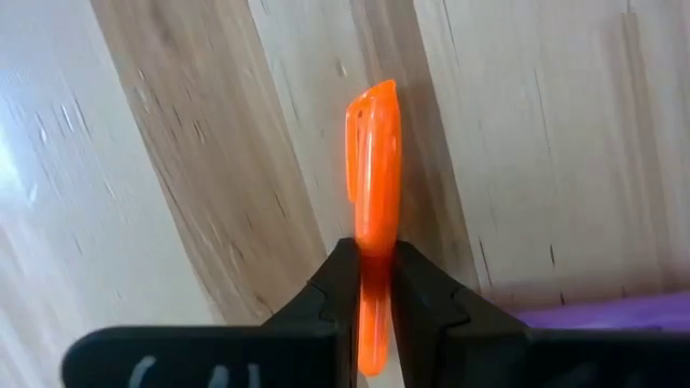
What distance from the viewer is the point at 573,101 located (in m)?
0.090

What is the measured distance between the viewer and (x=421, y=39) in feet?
0.293

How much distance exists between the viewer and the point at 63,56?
0.095m

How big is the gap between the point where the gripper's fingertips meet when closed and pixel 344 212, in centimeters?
2.2

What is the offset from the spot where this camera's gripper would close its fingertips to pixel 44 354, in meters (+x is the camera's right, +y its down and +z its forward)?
(-0.107, 0.031, 0.002)

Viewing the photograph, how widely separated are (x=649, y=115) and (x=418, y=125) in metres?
0.059

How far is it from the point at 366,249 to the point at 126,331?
0.068 meters

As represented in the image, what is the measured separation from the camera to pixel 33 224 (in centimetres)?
10.4

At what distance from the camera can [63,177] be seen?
0.101 m

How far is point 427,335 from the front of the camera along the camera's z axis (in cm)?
7.0

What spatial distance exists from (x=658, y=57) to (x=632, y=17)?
0.040ft

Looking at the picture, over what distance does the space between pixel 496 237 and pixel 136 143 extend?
0.343ft

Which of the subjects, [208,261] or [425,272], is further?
[208,261]

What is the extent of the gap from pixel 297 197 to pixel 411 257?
35 mm

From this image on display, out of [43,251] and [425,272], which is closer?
[425,272]

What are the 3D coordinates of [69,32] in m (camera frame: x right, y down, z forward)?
(-0.075, -0.045, 0.094)

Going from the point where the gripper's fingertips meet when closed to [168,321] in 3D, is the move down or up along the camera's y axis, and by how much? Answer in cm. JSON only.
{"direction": "down", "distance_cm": 1.9}

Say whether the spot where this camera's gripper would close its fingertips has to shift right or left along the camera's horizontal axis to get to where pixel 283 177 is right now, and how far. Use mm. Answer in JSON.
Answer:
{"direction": "left", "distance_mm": 28}

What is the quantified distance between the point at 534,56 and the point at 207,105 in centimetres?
8.7

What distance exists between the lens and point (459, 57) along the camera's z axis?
89 millimetres

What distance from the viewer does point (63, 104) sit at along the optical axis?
97 millimetres

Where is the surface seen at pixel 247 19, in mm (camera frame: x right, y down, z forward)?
(-26, -47, 91)

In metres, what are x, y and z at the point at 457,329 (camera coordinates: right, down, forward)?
(0.019, 0.022, 0.059)

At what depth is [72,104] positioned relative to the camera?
0.097 m
